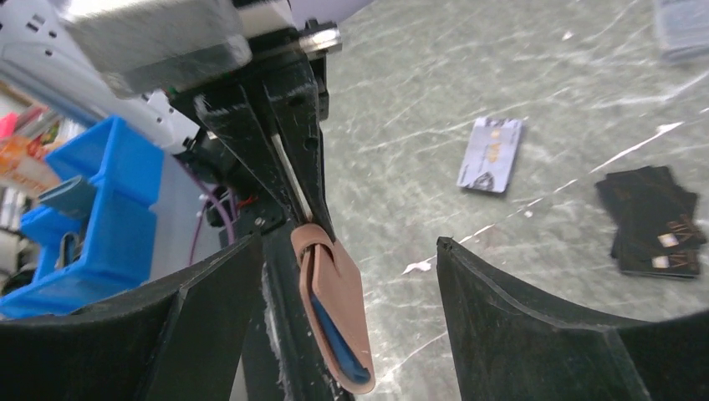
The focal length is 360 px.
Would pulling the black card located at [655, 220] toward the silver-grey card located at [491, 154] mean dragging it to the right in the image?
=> No
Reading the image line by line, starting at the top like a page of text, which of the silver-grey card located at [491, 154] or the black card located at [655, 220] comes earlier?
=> The silver-grey card
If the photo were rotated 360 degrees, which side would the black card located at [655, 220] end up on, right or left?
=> Right
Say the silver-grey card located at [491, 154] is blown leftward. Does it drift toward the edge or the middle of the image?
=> The middle
